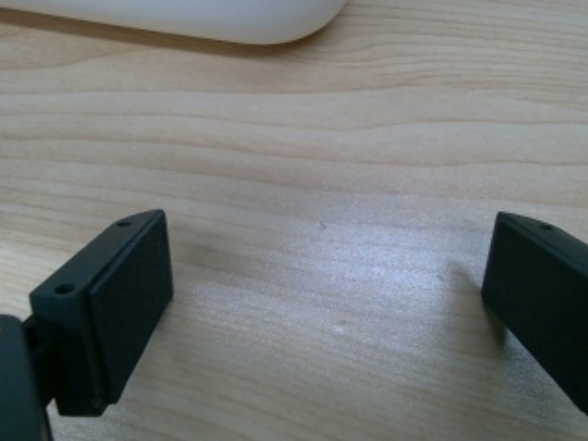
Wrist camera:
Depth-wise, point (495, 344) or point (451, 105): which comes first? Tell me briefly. point (495, 344)
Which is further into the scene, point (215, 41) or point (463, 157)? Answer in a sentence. Point (215, 41), it's more distant.
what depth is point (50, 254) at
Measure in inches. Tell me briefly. 4.1 inches or so.
